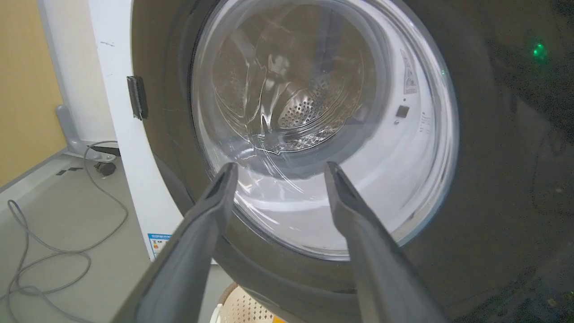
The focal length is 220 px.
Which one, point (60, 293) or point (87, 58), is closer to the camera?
point (60, 293)

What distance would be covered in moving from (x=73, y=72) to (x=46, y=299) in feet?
2.447

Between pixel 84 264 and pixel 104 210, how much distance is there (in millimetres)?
209

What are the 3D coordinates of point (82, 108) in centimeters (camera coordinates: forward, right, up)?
(84.3, -80.2, 19.0)

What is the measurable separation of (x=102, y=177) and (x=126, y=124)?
68.8 centimetres

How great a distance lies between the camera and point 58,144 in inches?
32.16

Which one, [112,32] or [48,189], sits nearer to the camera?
[112,32]

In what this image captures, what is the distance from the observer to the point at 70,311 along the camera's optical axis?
0.460m

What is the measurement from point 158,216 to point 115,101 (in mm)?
253

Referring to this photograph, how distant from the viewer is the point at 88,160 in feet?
3.049

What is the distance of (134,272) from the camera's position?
0.557m

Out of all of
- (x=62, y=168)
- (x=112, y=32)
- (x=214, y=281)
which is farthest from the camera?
(x=62, y=168)

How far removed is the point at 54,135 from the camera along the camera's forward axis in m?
0.797

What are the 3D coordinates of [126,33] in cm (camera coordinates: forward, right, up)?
(30.0, -22.3, 17.2)

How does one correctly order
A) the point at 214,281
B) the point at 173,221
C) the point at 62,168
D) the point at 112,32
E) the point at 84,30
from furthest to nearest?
the point at 62,168 > the point at 84,30 > the point at 214,281 > the point at 173,221 > the point at 112,32

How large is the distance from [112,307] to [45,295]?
0.173 m

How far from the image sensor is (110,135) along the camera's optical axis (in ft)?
2.981

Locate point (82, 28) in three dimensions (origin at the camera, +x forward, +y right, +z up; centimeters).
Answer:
(70.2, -68.3, 43.3)

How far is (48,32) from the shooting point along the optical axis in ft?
2.280

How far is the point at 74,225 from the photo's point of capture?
0.650 meters

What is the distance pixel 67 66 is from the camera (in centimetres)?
75.9

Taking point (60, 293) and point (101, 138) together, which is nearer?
point (60, 293)

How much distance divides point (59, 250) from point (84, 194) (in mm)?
246
